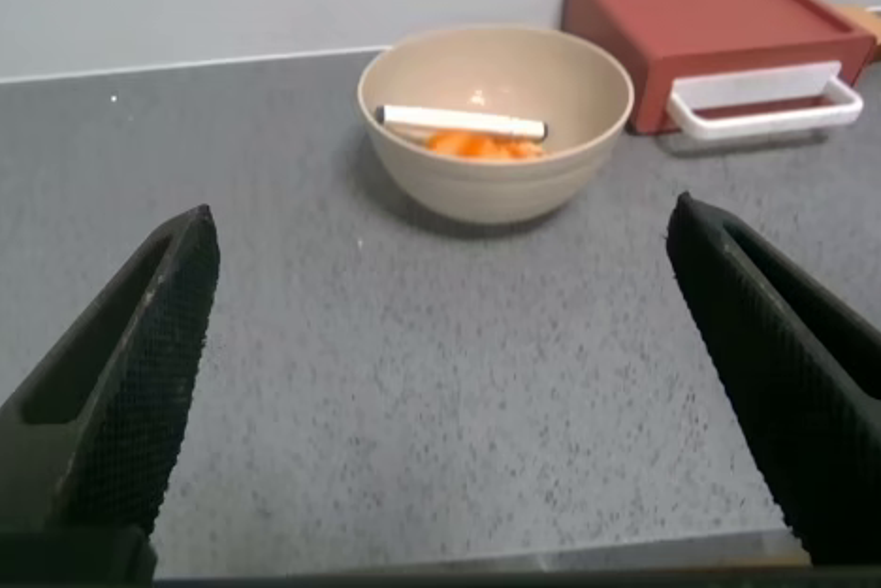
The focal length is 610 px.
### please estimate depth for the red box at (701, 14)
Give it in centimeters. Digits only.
54.3

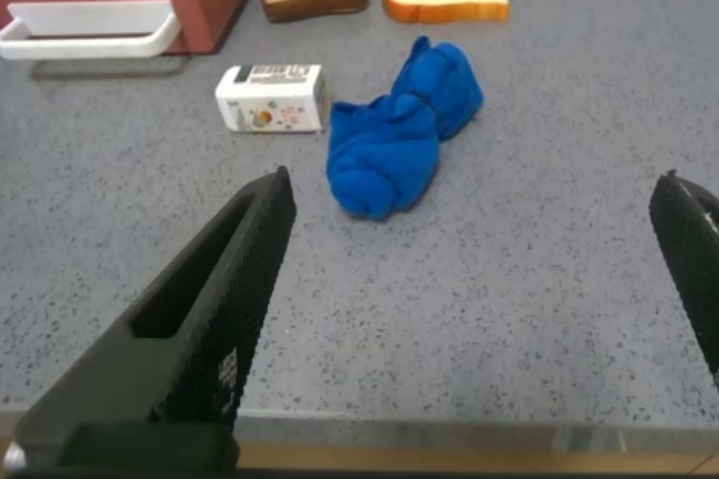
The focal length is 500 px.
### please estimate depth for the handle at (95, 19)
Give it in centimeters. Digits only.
45.8

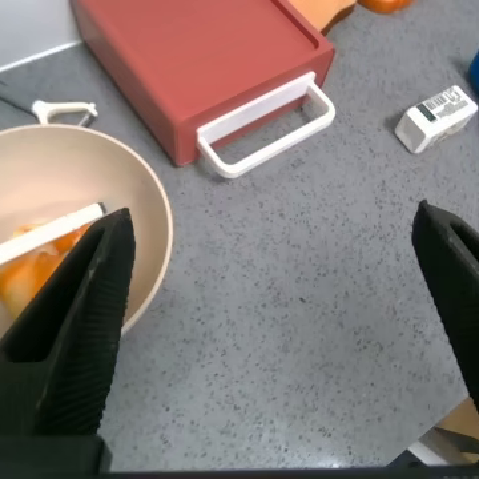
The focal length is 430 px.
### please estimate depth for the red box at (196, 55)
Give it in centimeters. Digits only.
43.0

